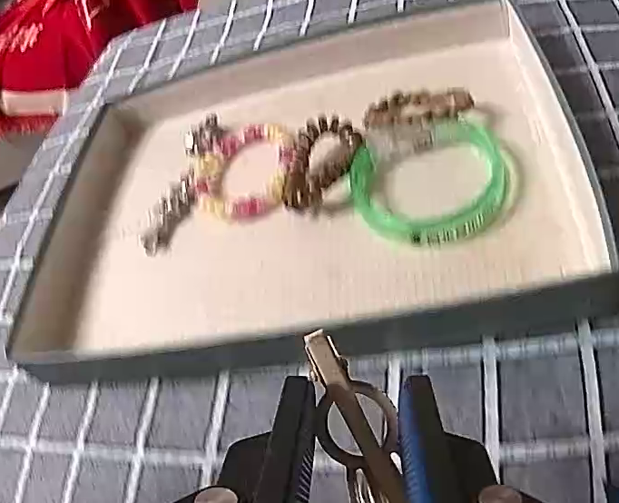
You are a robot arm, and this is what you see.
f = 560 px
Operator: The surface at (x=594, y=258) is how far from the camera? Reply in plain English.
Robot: Relative to the camera, the surface at (x=594, y=258) sits at a depth of 0.212 metres.
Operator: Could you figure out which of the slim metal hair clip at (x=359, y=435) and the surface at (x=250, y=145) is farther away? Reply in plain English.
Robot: From the camera's viewpoint, the farther of the slim metal hair clip at (x=359, y=435) and the surface at (x=250, y=145) is the surface at (x=250, y=145).
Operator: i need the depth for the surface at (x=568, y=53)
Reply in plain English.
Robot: Seen from the camera, the surface at (x=568, y=53) lies at a depth of 0.302 metres.
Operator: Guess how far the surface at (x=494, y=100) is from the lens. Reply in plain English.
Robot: As far as I can tell, the surface at (x=494, y=100) is 0.295 metres from the camera.
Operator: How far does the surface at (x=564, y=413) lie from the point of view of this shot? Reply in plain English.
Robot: The camera is separated from the surface at (x=564, y=413) by 0.186 metres.
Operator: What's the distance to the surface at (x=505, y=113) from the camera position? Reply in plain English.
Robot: The distance from the camera to the surface at (x=505, y=113) comes out to 0.286 metres.
